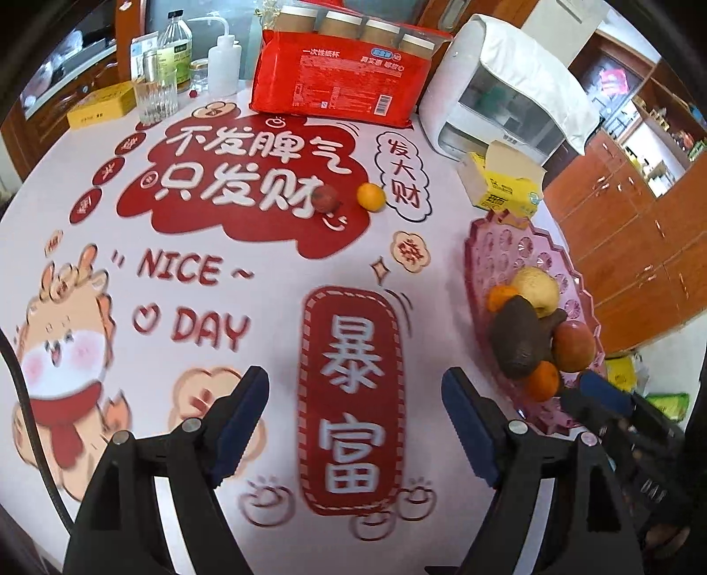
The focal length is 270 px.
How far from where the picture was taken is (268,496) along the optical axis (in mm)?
168

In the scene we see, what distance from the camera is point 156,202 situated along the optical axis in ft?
0.796

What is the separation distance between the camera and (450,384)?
0.346 ft

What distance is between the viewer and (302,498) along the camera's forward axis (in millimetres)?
175

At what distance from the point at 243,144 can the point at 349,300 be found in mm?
268

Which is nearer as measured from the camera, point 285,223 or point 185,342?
point 185,342

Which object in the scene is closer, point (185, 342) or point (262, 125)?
point (185, 342)

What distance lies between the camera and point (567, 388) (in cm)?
24.0

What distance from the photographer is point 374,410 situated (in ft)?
0.729

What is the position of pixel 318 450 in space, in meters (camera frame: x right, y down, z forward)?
(-0.027, 0.122, 0.196)

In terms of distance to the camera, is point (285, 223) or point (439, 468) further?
point (285, 223)

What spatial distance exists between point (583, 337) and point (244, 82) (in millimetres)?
726

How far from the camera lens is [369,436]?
0.695ft

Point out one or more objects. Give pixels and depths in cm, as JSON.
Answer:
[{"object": "desk", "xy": [274, 247], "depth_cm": 26.1}, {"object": "red fruit", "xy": [325, 197], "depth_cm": 27.4}]

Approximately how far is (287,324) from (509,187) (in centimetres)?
39.2

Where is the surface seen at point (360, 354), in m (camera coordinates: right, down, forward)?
(0.008, 0.048, 0.240)

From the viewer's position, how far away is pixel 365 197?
29.6 cm

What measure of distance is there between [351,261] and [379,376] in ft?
0.391
